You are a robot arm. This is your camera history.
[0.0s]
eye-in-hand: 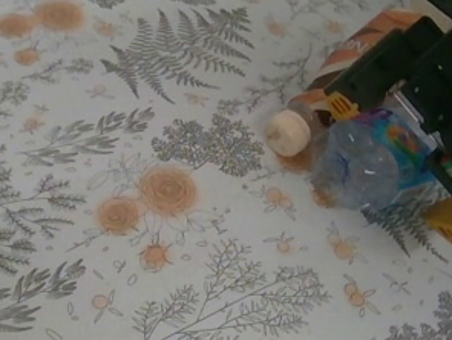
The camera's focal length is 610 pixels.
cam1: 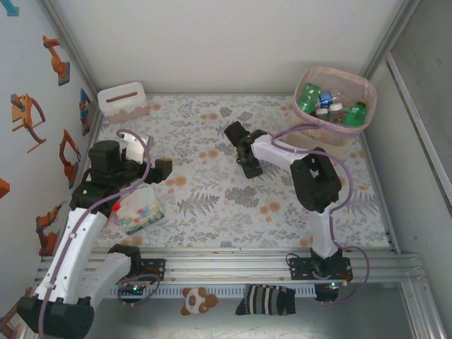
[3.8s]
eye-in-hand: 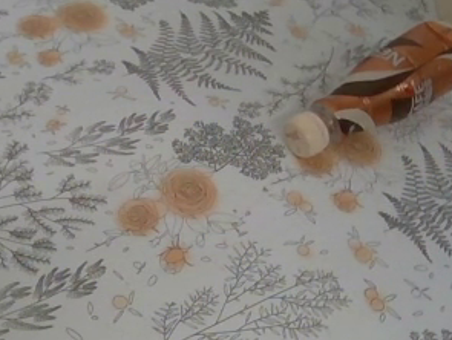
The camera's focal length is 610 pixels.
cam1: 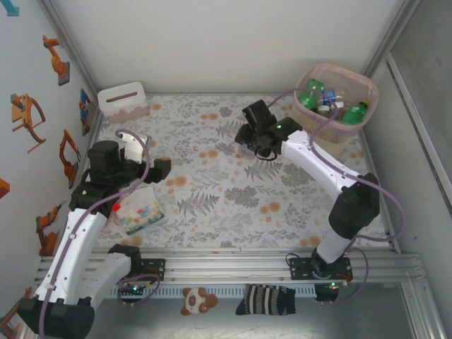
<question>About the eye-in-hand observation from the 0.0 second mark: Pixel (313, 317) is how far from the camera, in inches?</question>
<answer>15.6 in</answer>
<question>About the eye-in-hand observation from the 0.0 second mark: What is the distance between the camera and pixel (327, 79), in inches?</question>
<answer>18.6 in</answer>
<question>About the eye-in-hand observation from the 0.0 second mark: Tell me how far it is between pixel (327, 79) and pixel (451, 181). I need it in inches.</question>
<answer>5.5 in</answer>
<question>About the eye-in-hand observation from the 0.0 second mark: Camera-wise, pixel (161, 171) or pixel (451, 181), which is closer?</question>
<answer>pixel (451, 181)</answer>
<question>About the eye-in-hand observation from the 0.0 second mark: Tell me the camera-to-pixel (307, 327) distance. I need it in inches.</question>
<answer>15.4 in</answer>
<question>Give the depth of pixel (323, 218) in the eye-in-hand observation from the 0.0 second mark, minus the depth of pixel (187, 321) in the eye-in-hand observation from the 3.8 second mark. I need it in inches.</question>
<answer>3.0 in</answer>
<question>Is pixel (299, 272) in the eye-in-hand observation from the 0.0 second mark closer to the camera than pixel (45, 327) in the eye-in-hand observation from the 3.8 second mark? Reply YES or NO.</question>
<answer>NO</answer>
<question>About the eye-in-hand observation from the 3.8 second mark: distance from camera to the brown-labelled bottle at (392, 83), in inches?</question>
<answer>18.5 in</answer>
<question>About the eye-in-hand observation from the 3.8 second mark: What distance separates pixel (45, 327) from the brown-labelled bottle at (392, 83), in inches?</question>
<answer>12.0 in</answer>
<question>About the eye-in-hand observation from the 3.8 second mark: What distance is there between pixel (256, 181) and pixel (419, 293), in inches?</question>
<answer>5.2 in</answer>
